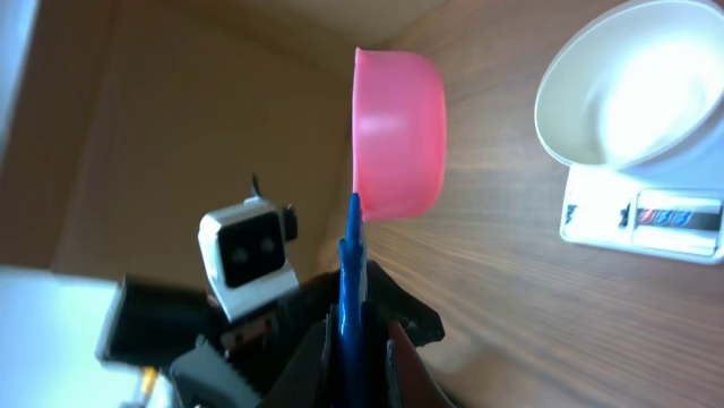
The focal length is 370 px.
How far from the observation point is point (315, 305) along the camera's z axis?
0.24 metres

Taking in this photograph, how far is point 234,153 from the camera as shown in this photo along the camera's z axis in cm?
95.7

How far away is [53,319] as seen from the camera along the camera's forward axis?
0.92 m

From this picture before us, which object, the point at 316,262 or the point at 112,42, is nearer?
the point at 112,42

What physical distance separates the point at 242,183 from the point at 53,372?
0.68 meters

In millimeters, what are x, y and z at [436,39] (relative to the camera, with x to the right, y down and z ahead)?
(172, -362, 806)

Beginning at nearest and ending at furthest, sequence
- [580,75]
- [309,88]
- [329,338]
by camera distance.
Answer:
[329,338] < [580,75] < [309,88]

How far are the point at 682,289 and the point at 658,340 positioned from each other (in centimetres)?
5.5

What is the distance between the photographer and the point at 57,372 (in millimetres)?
934

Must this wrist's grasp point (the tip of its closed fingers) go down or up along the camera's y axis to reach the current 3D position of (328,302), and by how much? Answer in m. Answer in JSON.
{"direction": "down", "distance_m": 0.031}

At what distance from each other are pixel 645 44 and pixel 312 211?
2.737 ft

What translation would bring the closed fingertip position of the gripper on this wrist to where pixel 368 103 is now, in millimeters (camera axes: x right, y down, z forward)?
(4, -69, 31)

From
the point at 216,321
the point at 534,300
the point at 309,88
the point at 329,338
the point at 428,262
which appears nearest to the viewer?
the point at 329,338

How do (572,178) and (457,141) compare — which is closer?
(572,178)

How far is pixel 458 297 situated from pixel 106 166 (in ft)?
2.66

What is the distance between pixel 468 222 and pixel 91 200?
818 mm

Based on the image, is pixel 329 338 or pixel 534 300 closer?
pixel 329 338

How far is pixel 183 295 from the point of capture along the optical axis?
0.868ft

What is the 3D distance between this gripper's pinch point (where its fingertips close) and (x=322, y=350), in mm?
22

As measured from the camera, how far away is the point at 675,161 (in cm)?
35.0

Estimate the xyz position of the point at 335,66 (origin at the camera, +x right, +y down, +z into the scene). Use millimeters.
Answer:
(-66, -397, 1062)

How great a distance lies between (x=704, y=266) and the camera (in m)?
0.34

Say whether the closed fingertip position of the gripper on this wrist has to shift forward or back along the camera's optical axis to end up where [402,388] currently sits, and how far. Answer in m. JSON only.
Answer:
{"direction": "back", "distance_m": 0.034}

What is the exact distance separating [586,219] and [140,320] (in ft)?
1.49

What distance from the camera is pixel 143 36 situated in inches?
33.16

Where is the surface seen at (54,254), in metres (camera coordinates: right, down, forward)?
(-0.672, 0.113, 0.804)

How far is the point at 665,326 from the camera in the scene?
0.36 m
